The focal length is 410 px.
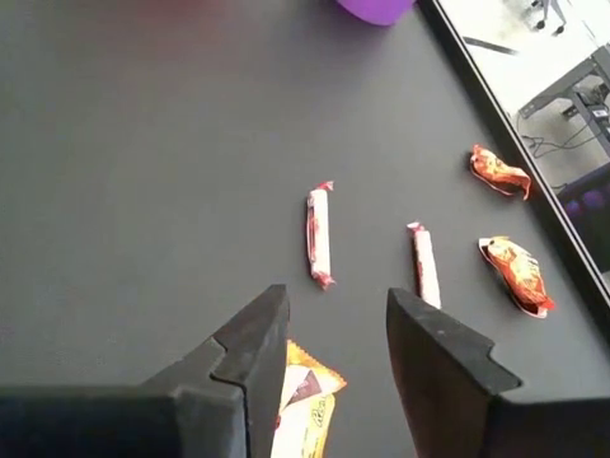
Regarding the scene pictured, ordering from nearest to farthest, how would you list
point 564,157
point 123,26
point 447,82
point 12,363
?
point 12,363, point 123,26, point 447,82, point 564,157

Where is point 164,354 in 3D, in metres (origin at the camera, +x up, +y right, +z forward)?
(-0.063, -0.071, 0.207)

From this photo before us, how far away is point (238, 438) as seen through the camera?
2.31 inches

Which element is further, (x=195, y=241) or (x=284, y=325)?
(x=195, y=241)

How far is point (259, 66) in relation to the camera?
1.116 feet

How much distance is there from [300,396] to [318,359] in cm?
3.9

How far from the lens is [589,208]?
7.283 ft

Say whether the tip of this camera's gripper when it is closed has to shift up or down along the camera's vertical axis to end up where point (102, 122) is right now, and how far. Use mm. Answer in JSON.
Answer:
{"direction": "up", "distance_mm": 84}

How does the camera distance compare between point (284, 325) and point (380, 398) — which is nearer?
point (284, 325)

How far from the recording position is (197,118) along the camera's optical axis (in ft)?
0.937

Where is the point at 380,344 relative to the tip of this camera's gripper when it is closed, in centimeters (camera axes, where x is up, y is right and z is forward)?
(-5.7, 4.0, 16.4)

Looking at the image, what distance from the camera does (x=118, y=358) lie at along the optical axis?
0.646ft

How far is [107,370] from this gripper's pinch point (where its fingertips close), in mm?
140

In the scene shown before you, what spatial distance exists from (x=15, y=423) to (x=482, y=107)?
0.531 m

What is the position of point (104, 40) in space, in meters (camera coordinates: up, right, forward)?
(0.128, -0.135, 0.278)

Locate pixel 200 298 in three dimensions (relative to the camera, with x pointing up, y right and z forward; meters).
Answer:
(-0.038, -0.058, 0.229)

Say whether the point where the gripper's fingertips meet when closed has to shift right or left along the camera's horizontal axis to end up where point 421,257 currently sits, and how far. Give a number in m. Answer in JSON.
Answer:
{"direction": "right", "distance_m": 0.079}

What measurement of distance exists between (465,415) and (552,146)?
10.247ft

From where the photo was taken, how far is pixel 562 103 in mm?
2944

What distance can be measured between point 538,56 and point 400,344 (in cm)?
406.2

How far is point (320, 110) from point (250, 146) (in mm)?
87

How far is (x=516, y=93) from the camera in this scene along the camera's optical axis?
2.834 meters

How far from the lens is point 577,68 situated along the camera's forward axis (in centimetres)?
255.2

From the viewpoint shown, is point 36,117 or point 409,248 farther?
point 409,248

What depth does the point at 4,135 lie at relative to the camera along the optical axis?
21.8 cm

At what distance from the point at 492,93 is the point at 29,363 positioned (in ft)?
1.659

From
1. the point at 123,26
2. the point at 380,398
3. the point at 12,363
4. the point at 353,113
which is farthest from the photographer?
the point at 353,113
